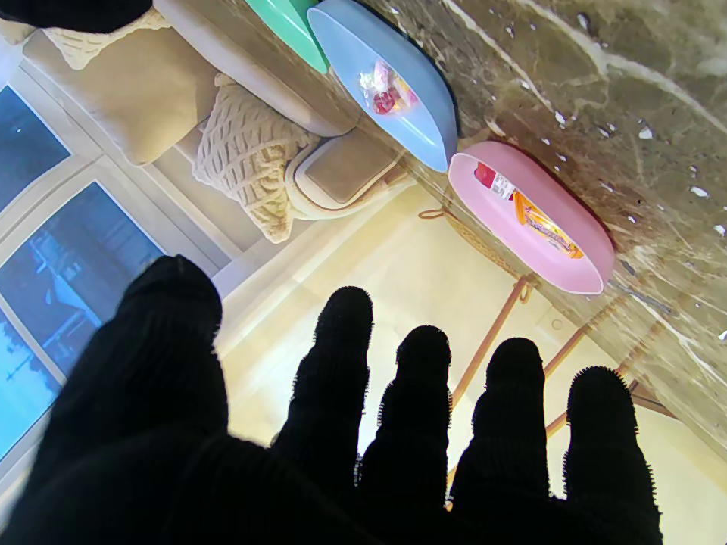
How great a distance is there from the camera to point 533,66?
17.6 centimetres

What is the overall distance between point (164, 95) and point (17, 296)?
14.35 inches

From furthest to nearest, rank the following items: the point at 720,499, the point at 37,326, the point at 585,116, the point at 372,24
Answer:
the point at 37,326, the point at 720,499, the point at 372,24, the point at 585,116

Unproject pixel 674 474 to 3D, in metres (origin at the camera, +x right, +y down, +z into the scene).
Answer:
(0.375, 0.245, 0.481)

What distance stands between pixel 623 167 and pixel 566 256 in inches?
5.10

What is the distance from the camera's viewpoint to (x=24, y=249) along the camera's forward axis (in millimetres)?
594

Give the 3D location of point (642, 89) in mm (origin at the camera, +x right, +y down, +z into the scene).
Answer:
(95, -62, 139)

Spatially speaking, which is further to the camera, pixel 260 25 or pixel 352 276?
pixel 352 276

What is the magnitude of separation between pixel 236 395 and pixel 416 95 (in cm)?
46.3

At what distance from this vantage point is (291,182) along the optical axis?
1.989 ft

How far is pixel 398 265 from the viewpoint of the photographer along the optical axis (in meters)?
0.622

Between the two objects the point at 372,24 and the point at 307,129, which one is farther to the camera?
the point at 307,129

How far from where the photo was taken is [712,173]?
143 mm

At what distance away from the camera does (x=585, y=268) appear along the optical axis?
283 millimetres

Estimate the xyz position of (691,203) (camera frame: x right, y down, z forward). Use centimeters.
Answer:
(13.4, -2.8, 16.4)

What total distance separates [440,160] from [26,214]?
620 mm

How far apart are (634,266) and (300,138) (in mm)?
500

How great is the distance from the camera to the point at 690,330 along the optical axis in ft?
0.859

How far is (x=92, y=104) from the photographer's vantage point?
0.654 m

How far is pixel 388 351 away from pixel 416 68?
0.426 m

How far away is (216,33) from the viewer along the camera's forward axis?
640mm

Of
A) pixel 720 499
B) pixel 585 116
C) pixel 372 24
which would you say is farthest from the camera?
pixel 720 499

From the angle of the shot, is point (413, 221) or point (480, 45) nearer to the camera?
point (480, 45)
